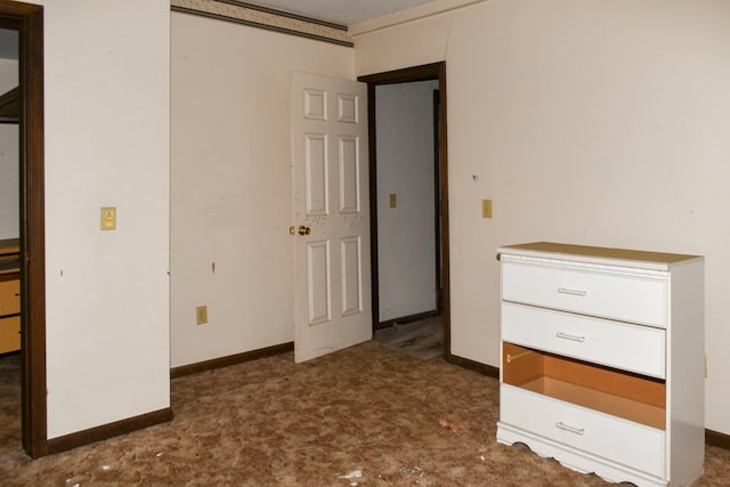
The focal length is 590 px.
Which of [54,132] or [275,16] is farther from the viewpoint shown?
[275,16]

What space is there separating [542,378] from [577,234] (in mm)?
789

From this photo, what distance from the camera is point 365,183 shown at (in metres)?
4.37

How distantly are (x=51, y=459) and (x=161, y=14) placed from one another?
2087 millimetres

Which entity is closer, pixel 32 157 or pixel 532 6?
pixel 32 157

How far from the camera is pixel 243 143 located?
3885 mm

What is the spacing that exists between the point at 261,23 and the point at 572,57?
2.02m

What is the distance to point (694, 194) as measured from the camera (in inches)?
105

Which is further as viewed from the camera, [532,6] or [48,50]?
[532,6]

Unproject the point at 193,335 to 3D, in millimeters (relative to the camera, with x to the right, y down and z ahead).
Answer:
(-1085, 584, 3713)

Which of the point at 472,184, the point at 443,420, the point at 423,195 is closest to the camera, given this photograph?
the point at 443,420

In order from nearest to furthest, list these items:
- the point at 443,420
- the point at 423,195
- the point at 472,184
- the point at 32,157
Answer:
1. the point at 32,157
2. the point at 443,420
3. the point at 472,184
4. the point at 423,195

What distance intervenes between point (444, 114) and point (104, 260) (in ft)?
7.32

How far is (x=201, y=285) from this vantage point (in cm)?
373

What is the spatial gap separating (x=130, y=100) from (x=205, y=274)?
132cm

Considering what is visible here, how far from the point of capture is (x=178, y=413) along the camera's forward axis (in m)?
3.06

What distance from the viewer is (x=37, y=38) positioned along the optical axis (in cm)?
246

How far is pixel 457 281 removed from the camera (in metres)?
3.81

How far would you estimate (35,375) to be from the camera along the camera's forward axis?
254 cm

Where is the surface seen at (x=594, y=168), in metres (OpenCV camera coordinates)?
(1.19, -0.39, 3.04)

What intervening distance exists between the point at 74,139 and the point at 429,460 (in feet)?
6.84

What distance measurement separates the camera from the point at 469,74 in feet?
12.0

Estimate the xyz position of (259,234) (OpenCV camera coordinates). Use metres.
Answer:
(-0.72, -0.06, 4.00)
